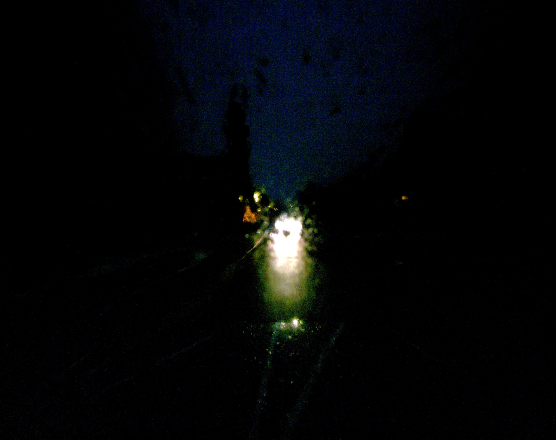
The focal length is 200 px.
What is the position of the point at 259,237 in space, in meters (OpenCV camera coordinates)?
(-1.74, 1.34, 17.34)

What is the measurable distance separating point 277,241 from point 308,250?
179 inches

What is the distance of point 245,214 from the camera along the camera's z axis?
1478 inches

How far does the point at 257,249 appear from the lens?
10953 millimetres

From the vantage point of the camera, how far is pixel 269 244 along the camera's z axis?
13076 millimetres

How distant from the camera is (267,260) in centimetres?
810

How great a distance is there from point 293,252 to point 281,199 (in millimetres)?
25554

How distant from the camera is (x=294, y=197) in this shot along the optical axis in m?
66.7

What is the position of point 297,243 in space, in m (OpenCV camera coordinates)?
(1.26, 1.46, 13.37)

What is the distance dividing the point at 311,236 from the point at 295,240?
10.1 ft

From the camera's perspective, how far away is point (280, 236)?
17960 mm

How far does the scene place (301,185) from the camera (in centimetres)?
6589

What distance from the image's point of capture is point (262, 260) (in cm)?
800

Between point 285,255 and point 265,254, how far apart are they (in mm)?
1095

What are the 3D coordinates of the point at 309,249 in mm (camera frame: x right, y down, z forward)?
(1700, 1501, 10848)

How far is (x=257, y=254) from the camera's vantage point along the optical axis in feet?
31.3
